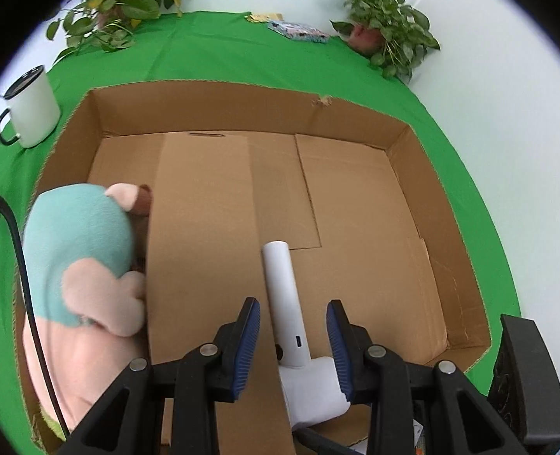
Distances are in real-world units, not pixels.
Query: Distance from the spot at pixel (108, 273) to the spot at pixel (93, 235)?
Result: Around 24 mm.
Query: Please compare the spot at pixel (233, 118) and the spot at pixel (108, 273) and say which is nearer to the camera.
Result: The spot at pixel (108, 273).
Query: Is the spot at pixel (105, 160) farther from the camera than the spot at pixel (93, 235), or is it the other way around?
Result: The spot at pixel (105, 160).
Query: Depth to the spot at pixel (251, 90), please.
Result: Around 245 mm.
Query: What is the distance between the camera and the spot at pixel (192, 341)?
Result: Around 121 mm.
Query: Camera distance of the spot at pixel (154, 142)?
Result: Around 257 mm.
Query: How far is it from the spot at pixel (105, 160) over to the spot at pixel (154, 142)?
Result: Around 68 mm.
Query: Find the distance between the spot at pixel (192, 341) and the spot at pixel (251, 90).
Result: Around 258 mm.
